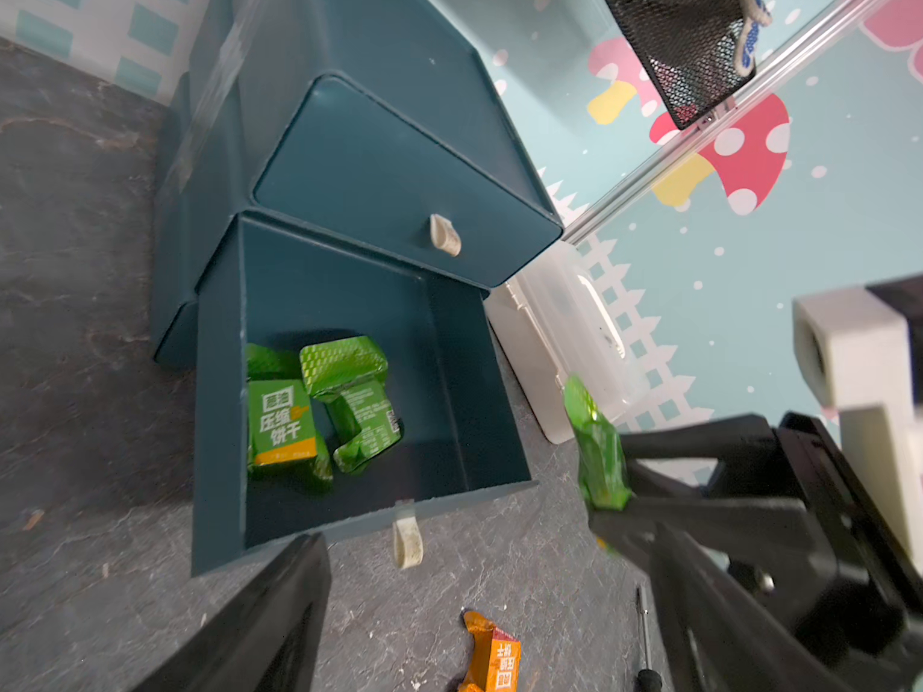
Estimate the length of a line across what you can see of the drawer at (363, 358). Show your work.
True span ~ 19.6 cm
Edge pixels: (197, 399), (488, 329)
Apparent span = sqrt((488 - 197)**2 + (399 - 329)**2) = 299 px
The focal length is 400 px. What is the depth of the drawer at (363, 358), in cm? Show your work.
Distance = focal length * true span / apparent span = 400 * 19.6 / 299 = 26.2 cm
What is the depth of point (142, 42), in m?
0.36
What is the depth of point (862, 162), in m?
0.61
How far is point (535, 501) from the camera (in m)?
0.48
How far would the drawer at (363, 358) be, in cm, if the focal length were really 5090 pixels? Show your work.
Distance = focal length * true span / apparent span = 5090 * 19.6 / 299 = 333.7 cm
